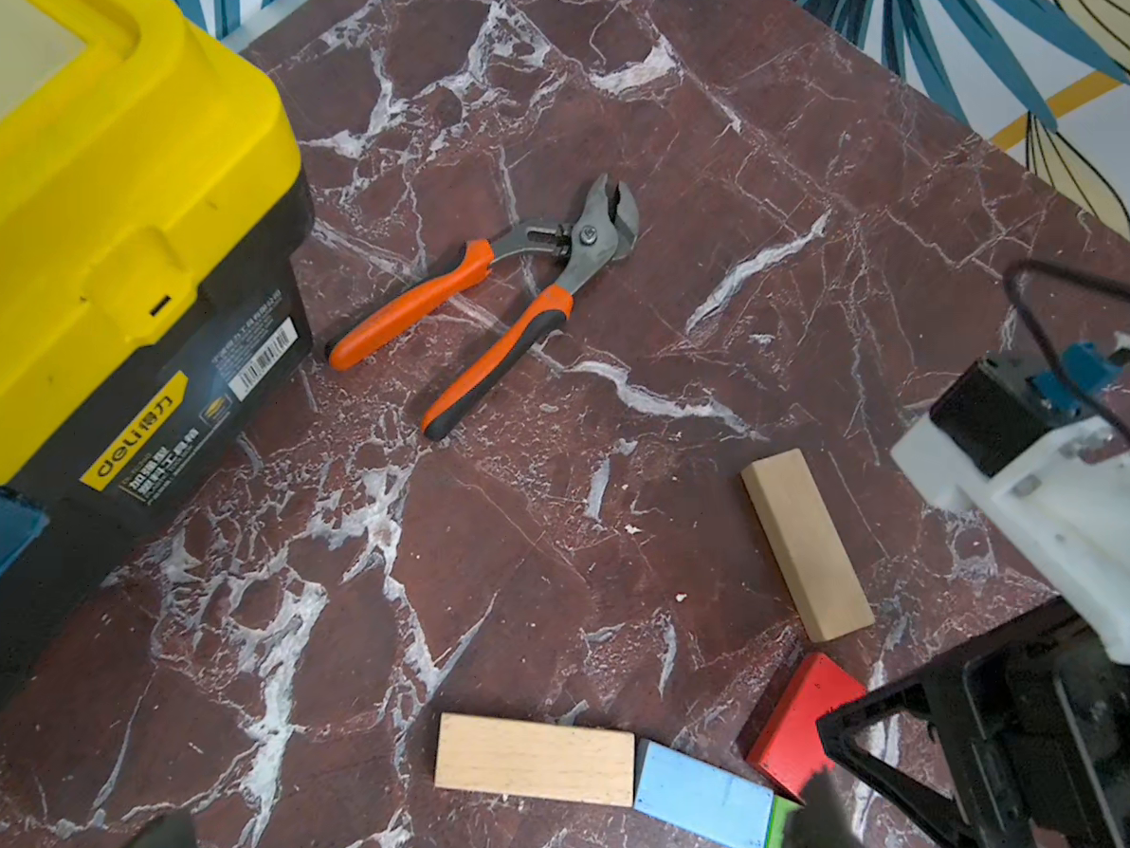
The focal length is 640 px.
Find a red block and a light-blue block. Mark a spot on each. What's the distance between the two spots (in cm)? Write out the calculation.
Red block: pixel (786, 753), depth ≈ 29.7 cm
Light-blue block: pixel (698, 797), depth ≈ 28.9 cm
Difference across the image ≈ 4.7 cm
Depth difference = 29.7 − 28.9 = 0.8 cm
Distance = √(difference across the image² + depth difference²) = √(4.7² + 0.8²) = 4.8 cm
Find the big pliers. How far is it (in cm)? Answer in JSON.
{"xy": [596, 239], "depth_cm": 37.1}
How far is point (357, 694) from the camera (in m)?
0.305
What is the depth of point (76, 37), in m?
0.181
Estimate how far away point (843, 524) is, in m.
0.347
